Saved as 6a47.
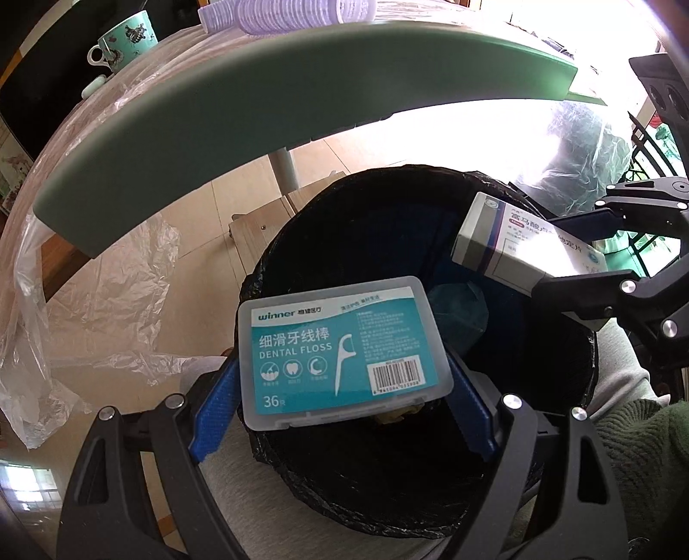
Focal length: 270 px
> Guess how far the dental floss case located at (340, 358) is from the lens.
3.7 in
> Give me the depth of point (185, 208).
41.8 in
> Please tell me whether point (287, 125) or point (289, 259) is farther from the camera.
Point (289, 259)
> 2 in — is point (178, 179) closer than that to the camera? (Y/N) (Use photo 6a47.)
N
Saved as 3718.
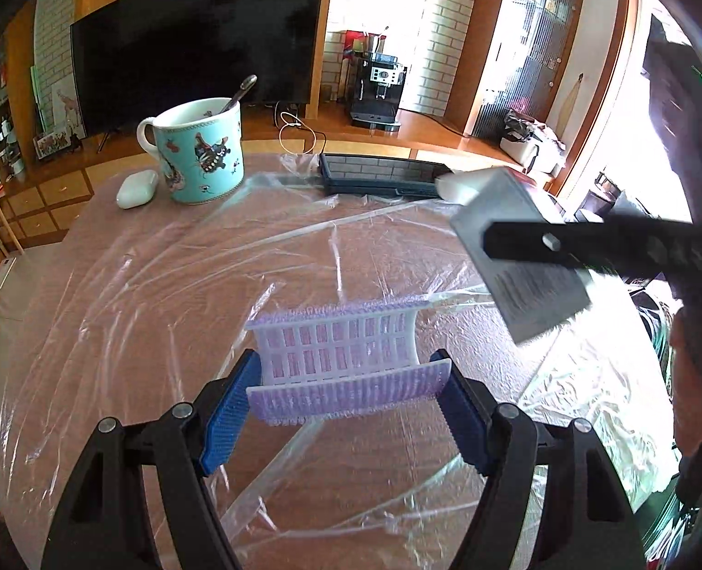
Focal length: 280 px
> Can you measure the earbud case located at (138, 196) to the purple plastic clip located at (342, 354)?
10.3 in
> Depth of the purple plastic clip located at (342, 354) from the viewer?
4.1 in
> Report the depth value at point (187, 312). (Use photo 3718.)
6.3 in
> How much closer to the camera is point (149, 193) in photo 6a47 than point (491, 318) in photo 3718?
5.2 in
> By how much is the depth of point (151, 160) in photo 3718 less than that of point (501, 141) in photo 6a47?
6.3 in
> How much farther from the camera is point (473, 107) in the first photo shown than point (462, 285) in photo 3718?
42.2 in
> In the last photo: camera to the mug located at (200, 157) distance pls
7.7 in
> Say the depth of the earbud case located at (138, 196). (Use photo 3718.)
8.3 in
